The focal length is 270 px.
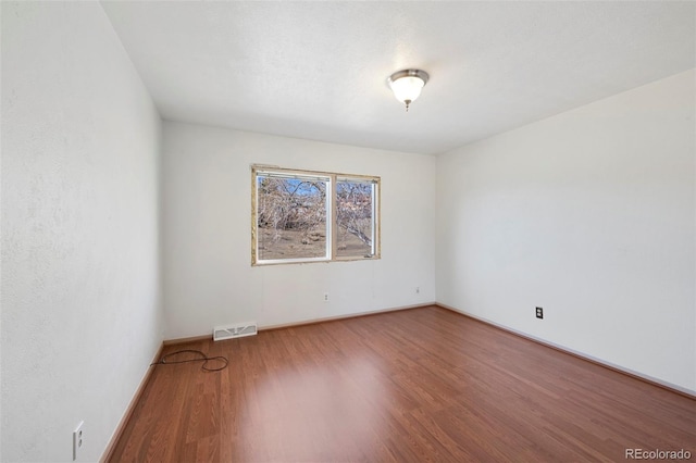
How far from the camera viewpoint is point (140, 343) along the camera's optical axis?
2199 mm

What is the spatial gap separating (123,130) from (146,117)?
0.68m

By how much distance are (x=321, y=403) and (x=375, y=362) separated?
2.59 feet

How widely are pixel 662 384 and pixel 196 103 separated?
4.74 m

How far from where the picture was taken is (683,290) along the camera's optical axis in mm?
2160

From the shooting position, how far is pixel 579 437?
1.71 m

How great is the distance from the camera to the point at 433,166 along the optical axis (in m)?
4.64

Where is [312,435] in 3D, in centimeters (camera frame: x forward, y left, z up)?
(174, 22, -129)

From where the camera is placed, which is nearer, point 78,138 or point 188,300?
point 78,138

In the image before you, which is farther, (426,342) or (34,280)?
(426,342)

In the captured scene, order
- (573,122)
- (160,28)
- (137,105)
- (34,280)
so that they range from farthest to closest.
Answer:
(573,122), (137,105), (160,28), (34,280)

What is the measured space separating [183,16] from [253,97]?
0.94m

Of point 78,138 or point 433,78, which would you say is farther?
point 433,78

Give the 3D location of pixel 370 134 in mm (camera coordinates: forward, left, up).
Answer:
(3508, -285, 1246)

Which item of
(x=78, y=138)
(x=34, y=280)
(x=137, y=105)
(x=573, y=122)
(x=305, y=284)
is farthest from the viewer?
(x=305, y=284)

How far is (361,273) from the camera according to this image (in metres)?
4.08

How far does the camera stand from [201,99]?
253 centimetres

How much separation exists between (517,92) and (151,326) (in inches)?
155

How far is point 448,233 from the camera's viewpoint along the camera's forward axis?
4.39m

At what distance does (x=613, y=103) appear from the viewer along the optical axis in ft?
8.21

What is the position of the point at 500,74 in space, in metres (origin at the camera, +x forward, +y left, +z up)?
(2.12, -1.18, 1.22)

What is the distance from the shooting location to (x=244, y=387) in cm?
227

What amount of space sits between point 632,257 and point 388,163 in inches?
116
